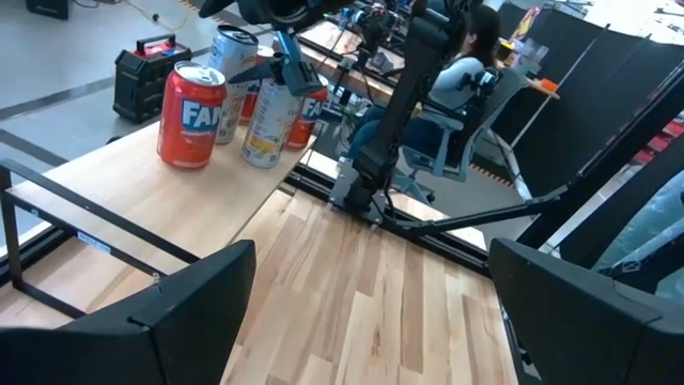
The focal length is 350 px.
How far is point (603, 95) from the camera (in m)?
3.462
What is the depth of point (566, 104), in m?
4.038
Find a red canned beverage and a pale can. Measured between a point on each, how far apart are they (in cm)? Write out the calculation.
Red canned beverage: at (312, 106), depth: about 53.6 cm
Pale can: at (279, 105), depth: about 44.8 cm
Difference in the image plane: about 4.1 cm
Depth difference = 53.6 - 44.8 = 8.8 cm
Distance = sqrt(difference in the image plane^2 + depth difference^2) = sqrt(4.1^2 + 8.8^2) = 9.7 cm
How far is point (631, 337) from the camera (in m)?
0.060
